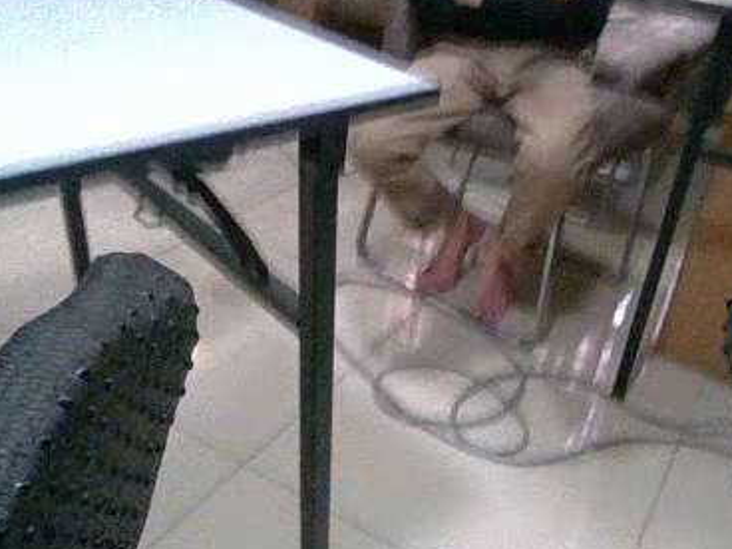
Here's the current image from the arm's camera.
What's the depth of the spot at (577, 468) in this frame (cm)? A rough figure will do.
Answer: 126 centimeters
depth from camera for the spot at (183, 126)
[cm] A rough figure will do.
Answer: 53 centimeters
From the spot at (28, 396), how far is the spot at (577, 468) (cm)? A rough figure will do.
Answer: 128 centimeters
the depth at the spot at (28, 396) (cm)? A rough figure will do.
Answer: 7 centimeters
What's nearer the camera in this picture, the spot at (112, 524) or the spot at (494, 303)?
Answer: The spot at (112, 524)
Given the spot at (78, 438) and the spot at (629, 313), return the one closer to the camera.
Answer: The spot at (78, 438)
